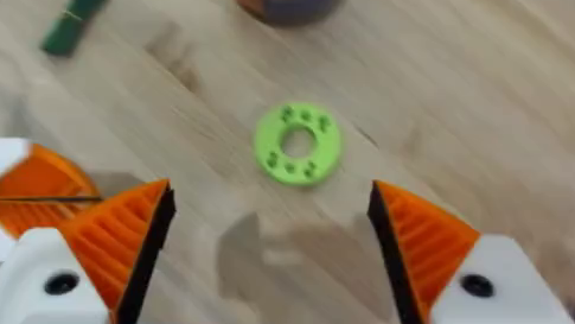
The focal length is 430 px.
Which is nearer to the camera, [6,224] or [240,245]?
[6,224]

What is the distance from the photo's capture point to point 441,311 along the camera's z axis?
114 mm

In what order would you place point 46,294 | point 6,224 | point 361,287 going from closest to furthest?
point 46,294, point 6,224, point 361,287

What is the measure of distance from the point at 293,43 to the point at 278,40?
17 millimetres

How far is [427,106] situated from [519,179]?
0.121 metres

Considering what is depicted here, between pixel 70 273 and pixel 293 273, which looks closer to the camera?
pixel 70 273

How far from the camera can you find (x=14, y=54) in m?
0.477

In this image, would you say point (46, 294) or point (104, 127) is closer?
point (46, 294)

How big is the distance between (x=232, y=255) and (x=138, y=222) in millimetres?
297

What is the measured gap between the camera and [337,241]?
45.3cm

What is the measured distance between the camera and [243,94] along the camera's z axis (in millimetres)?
474

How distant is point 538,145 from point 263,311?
33.6 cm

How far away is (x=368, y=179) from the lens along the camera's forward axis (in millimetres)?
463

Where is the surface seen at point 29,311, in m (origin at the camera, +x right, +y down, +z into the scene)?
(-0.069, 0.040, 0.112)

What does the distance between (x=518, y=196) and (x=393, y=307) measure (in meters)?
0.174

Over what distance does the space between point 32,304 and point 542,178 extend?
48.6 centimetres

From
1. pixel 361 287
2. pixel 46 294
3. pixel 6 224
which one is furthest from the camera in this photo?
pixel 361 287

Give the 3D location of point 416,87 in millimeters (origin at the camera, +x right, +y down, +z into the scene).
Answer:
(139, -81, 480)

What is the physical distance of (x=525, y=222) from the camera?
0.459 meters

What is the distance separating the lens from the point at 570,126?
1.564ft

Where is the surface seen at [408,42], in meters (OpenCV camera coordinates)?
(0.133, -0.133, 0.488)

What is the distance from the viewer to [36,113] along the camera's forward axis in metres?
0.467

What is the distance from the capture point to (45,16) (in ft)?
1.588
